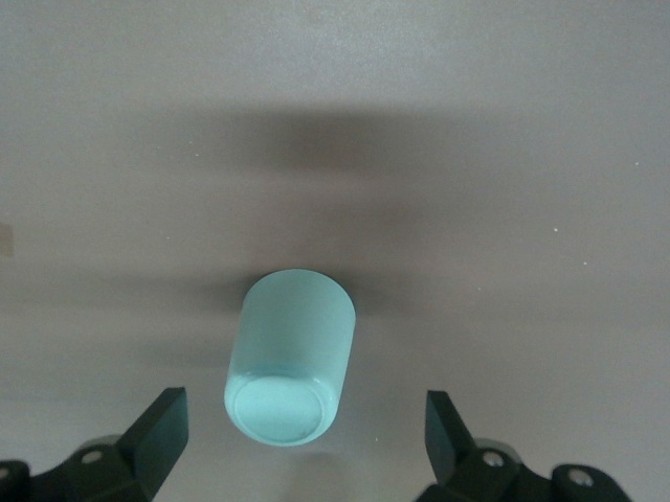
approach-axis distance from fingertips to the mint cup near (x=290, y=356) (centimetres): 2.7
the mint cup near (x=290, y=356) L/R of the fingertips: left
